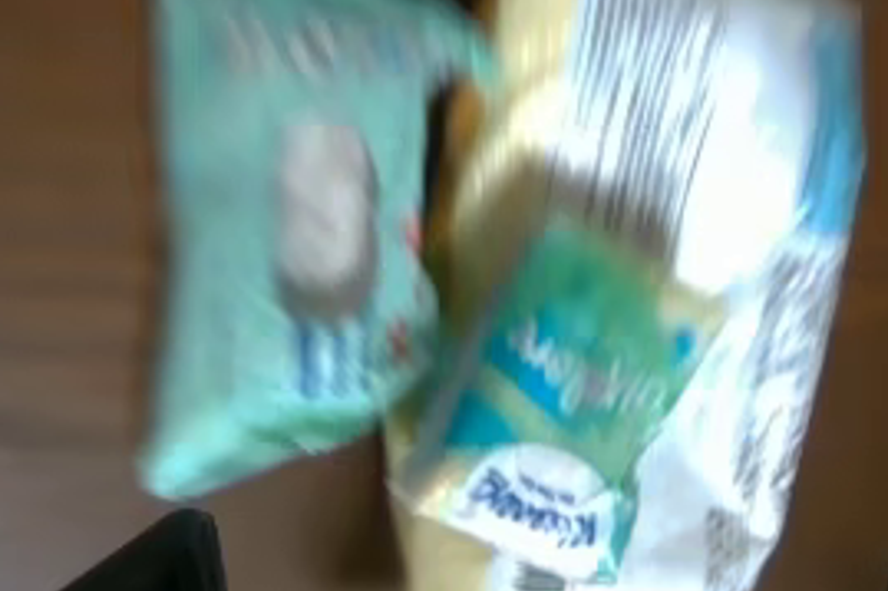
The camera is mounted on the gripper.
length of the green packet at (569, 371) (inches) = 2.7
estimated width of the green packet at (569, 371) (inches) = 1.9
